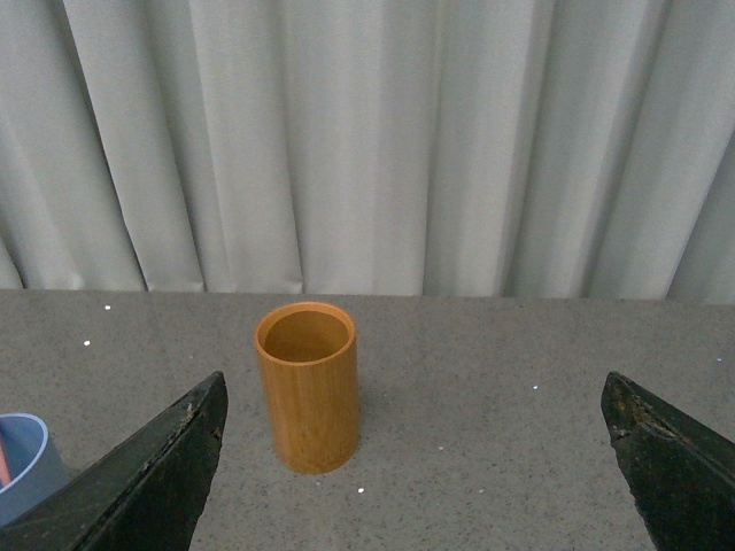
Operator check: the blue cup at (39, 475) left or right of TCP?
Left.
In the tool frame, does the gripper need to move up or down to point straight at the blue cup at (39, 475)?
Down.
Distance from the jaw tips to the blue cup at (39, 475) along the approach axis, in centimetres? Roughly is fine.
12 centimetres.
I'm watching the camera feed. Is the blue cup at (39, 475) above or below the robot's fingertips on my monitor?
Below.
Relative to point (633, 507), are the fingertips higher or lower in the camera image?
Higher.
